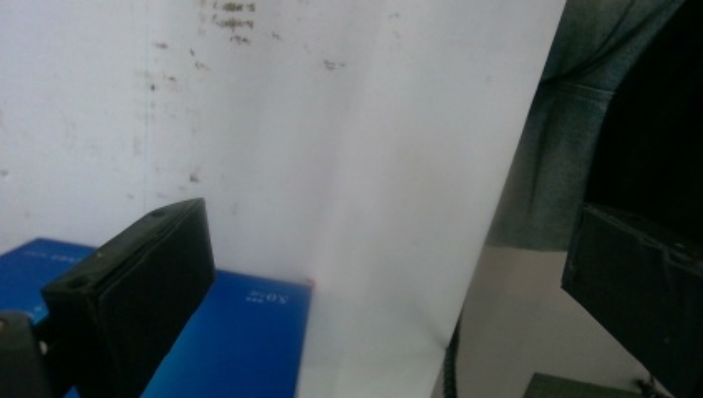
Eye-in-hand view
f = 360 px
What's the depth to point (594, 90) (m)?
The depth is 0.389 m.
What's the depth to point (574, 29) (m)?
The depth is 0.381 m.
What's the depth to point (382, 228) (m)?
The depth is 0.314 m.
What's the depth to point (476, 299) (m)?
The depth is 1.065 m.
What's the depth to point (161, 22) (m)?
The depth is 0.261 m.
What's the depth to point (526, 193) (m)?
The depth is 0.463 m.
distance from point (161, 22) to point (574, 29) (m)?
I get 0.399 m.
